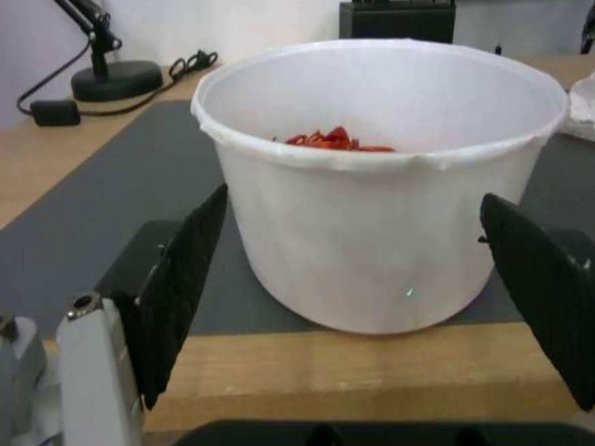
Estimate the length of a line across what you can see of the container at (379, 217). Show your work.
True span ≈ 21.6 cm
Edge pixels: (379, 40), (379, 333)
Apparent span = 333 − 40 = 293 px
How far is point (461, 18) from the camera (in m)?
2.678
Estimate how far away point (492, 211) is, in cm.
11.6
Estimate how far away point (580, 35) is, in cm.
273.3
